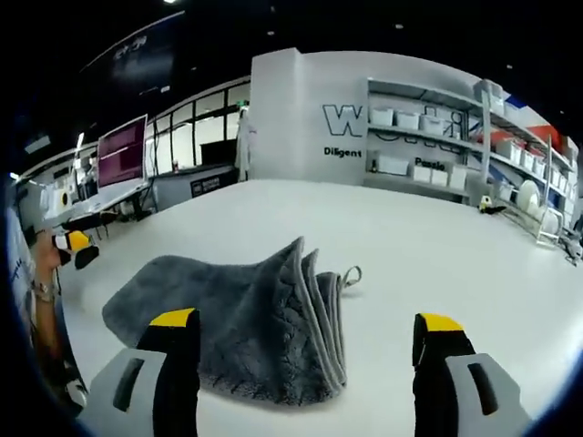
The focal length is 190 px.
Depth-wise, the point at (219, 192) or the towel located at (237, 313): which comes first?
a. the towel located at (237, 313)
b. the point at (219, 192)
a.
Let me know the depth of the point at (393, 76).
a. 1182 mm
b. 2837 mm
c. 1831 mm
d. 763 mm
c.
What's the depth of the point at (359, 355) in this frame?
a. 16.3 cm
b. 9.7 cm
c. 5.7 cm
a.
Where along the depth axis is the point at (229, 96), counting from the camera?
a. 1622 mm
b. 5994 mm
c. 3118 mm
c.
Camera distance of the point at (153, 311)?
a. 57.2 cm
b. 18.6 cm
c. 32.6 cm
b.
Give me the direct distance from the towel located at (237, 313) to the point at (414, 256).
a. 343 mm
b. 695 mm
a.
